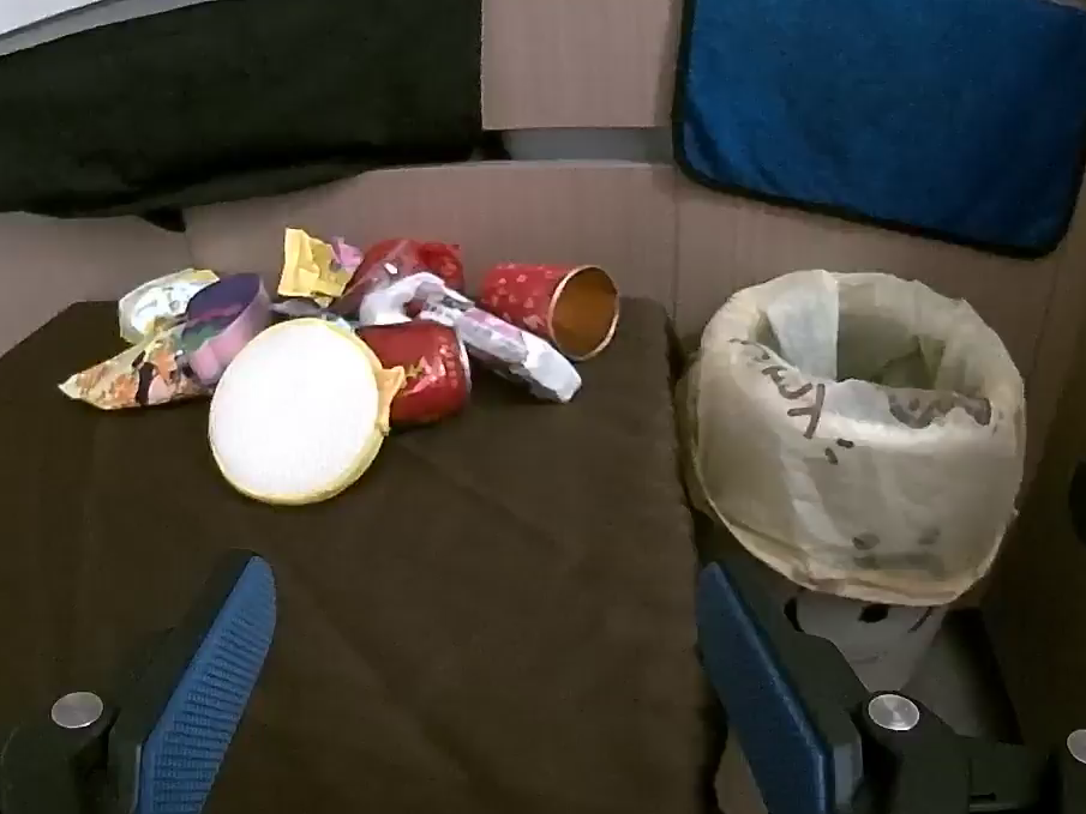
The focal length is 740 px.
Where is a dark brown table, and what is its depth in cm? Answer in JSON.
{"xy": [361, 694], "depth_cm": 27.6}
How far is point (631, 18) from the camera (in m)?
0.489
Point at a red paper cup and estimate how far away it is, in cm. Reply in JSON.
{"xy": [553, 308], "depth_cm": 48.2}
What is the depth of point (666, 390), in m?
0.470
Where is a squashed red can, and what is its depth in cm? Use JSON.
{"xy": [421, 371], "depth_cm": 42.4}
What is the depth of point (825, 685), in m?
0.075
